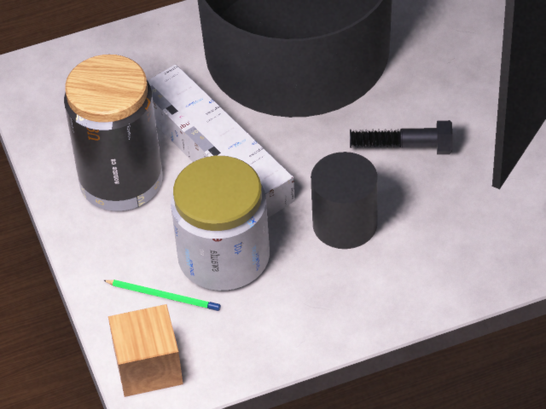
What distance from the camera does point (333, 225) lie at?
1.846 meters

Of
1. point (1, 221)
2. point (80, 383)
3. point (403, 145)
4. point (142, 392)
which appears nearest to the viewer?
point (142, 392)

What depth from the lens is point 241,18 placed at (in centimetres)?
206.7

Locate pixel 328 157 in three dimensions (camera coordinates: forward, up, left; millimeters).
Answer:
(1852, 45, -53)

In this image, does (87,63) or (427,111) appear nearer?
(87,63)

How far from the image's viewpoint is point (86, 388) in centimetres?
266.6

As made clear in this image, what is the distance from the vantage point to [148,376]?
1.756 metres

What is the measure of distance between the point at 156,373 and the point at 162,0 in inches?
57.55

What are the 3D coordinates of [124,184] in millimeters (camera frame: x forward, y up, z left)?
(1875, 19, 143)

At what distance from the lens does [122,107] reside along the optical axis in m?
1.801

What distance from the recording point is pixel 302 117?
1.980 metres

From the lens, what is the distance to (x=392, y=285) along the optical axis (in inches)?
72.50

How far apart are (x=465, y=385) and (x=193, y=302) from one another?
89.2cm

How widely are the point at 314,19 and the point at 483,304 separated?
1.333 ft

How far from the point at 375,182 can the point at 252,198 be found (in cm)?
12.7

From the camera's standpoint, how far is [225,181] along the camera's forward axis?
1.793 meters
